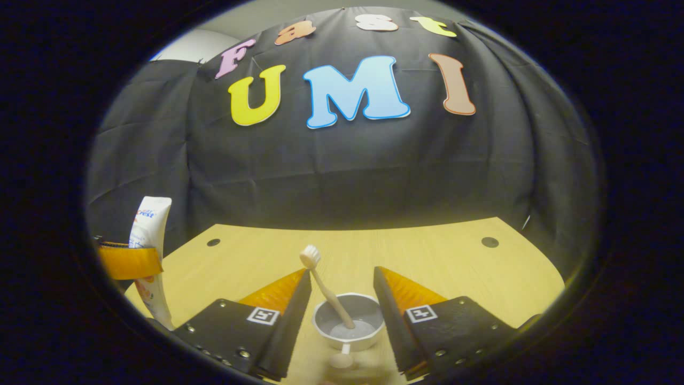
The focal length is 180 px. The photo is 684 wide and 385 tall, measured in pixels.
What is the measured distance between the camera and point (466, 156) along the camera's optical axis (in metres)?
0.59

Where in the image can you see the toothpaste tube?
[149,219]

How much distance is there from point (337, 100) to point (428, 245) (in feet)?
2.47

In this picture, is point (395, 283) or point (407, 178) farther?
point (407, 178)

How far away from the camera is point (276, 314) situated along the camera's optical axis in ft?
0.24

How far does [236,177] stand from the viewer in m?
0.83

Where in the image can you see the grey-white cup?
(368, 334)

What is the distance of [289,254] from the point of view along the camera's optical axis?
0.48 m

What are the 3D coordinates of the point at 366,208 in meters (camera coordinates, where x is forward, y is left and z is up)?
(0.784, -0.130, 0.003)

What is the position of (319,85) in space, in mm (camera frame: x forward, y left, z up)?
(651, 84, 677)

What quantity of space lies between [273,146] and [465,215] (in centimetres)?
100.0

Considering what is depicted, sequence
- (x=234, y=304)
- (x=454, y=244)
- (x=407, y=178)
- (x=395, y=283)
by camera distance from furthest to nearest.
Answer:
(x=407, y=178), (x=454, y=244), (x=395, y=283), (x=234, y=304)

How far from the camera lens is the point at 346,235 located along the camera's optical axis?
0.59 m

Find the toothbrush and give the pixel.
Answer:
(326,291)

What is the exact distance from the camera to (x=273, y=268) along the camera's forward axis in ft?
1.37

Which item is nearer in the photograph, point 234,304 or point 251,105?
point 234,304

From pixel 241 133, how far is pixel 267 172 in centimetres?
29.6

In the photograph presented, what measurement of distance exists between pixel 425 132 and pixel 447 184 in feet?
0.88

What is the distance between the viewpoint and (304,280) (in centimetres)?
12.6

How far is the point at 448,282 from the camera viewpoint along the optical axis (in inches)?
12.16

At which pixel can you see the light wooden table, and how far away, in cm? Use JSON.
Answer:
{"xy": [454, 267], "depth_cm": 34.9}
